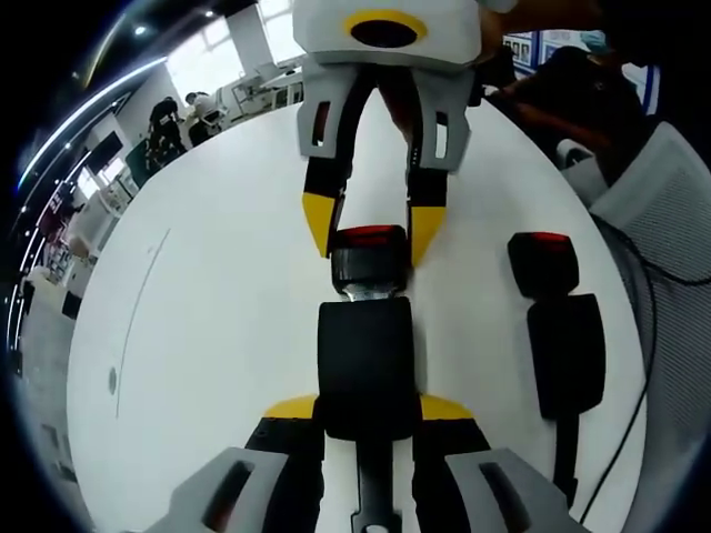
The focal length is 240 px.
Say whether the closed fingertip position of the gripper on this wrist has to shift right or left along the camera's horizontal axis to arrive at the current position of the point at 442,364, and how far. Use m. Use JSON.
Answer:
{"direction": "right", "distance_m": 0.043}

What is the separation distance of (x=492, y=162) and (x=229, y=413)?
1.153 feet

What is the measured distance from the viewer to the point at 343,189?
14.3cm

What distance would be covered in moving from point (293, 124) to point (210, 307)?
1.220 feet

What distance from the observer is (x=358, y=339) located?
10.9 centimetres

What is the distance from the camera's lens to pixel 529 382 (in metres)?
0.113

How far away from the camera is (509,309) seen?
5.49 inches

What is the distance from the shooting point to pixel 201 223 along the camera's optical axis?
0.799ft

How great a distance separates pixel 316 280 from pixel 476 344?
0.120m

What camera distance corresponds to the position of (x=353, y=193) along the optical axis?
215 millimetres

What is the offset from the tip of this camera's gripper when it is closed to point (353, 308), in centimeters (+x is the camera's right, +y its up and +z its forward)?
(-1.0, 4.6, 0.1)

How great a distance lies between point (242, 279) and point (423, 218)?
154mm

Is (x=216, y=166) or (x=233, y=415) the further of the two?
(x=216, y=166)

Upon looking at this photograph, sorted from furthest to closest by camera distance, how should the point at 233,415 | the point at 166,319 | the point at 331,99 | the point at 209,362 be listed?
1. the point at 166,319
2. the point at 209,362
3. the point at 233,415
4. the point at 331,99

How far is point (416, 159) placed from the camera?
0.388 ft

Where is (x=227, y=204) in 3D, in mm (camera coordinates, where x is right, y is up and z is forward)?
(-177, 100, 250)

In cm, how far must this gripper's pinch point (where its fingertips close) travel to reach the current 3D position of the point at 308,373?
4.7

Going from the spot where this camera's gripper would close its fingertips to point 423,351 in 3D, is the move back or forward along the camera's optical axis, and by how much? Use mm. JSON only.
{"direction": "forward", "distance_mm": 21}

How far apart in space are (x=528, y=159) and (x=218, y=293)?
0.385 m

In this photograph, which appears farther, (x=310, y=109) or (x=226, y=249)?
(x=226, y=249)

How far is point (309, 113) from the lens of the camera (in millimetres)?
107

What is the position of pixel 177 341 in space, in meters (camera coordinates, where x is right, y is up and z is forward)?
(-0.178, -0.055, 0.164)

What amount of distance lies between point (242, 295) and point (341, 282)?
0.301 feet

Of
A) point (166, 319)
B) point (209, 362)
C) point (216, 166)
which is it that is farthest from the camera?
point (216, 166)

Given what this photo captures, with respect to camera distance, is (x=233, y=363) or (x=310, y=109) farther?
(x=233, y=363)

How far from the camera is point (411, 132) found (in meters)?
0.126

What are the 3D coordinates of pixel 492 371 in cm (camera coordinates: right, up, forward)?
(7.8, -5.5, 12.2)
